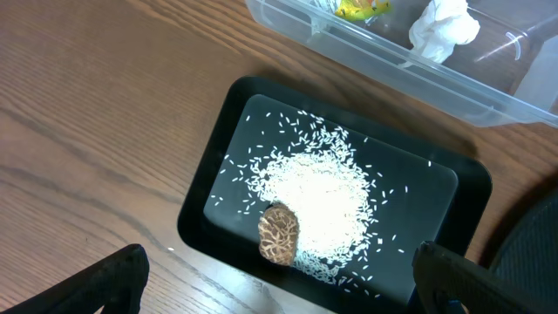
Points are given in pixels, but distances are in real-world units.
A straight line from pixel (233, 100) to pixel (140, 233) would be 19.4 cm long.
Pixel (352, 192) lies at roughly 30.9 cm from the camera.
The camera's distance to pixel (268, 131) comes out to 32.1 cm.
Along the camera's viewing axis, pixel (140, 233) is 33.6 cm out.
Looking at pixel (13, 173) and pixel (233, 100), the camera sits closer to pixel (233, 100).
